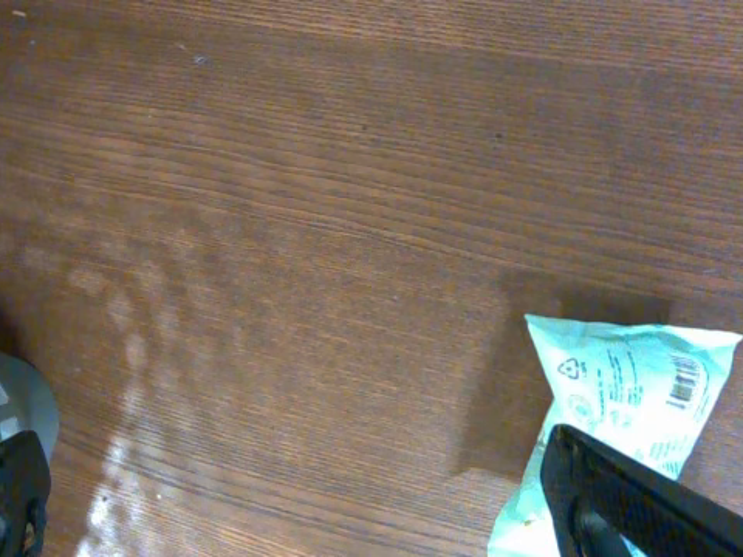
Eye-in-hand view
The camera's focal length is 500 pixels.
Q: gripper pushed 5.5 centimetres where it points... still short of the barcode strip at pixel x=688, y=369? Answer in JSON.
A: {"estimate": true}
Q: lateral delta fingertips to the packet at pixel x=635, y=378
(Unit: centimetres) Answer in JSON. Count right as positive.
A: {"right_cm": 14.0}
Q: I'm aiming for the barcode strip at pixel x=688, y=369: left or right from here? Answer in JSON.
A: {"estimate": "right"}
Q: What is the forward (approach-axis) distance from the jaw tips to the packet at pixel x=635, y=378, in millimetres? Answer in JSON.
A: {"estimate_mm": 97}
